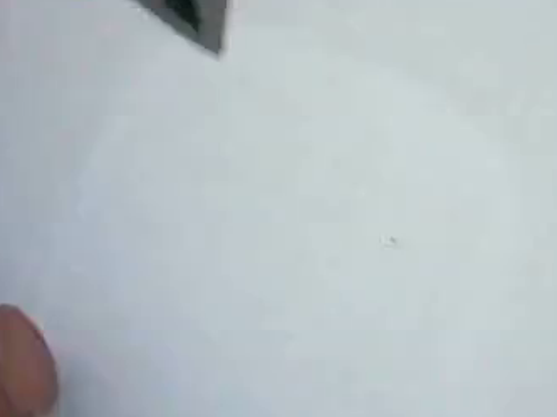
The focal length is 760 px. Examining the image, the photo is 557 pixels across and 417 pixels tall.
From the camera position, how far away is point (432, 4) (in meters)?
0.186

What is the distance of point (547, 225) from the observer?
0.678ft

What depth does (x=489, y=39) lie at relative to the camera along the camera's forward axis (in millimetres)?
190

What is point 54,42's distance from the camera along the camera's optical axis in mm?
181

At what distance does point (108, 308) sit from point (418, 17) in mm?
110

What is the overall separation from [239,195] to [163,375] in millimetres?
55

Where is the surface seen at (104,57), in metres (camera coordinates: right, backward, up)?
(-0.042, -0.183, 0.036)

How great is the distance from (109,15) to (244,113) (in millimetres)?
40

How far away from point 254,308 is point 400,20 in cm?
8.5

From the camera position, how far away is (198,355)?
0.209 metres

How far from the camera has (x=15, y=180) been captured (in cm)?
19.0

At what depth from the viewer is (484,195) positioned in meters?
0.202

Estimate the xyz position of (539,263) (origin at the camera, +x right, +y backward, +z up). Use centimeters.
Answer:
(7.2, -21.0, -1.5)

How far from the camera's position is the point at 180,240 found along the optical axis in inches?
7.84

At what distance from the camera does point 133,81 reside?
0.185m

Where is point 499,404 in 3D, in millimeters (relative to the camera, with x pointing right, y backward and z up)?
(63, -222, -56)

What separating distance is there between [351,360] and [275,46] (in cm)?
8.9

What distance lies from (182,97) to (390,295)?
0.254 feet
